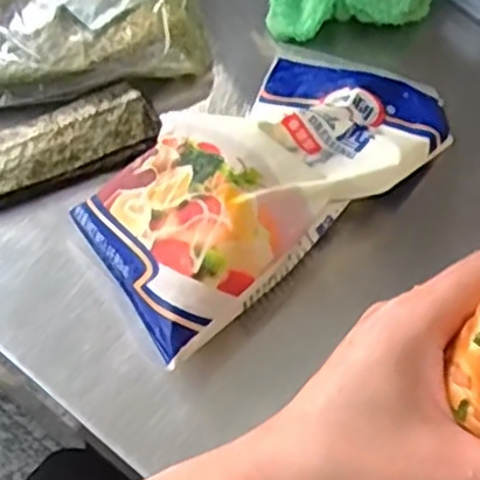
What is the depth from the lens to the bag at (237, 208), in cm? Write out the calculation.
Edges: (140, 321), (429, 88)
Actual size parallel to the image plane ~ 21.5 cm
Size in pixels = sqrt((429 - 140)**2 + (321 - 88)**2) = 371 px
Focal length ~ 780 px
Depth = focal length * actual size / size in pixels = 780 * 21.5 / 371 = 45.2 cm
